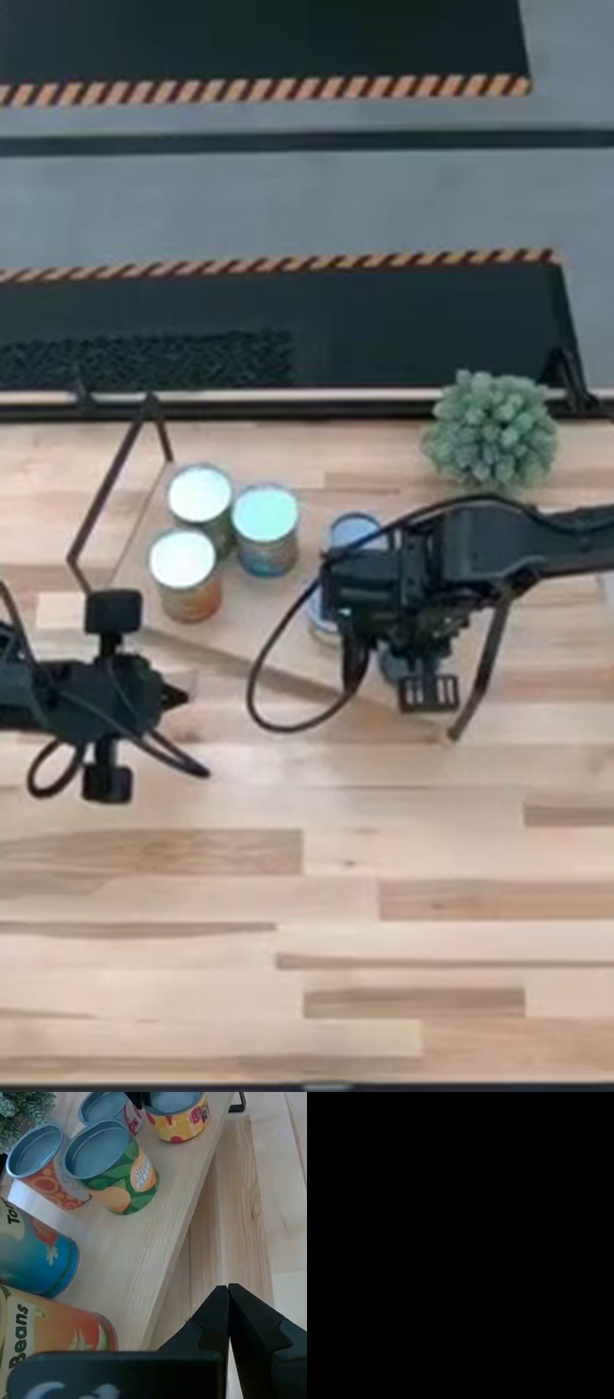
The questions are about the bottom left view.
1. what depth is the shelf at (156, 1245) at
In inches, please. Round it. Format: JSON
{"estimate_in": 9}
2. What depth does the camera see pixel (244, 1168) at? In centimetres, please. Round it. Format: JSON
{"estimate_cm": 28}
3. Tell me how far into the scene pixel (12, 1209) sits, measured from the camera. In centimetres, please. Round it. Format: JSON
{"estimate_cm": 22}
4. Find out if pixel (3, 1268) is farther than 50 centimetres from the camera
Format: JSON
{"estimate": false}
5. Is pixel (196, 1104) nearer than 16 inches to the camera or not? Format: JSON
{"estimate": true}
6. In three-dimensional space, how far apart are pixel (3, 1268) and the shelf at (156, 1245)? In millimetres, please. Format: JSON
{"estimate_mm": 113}
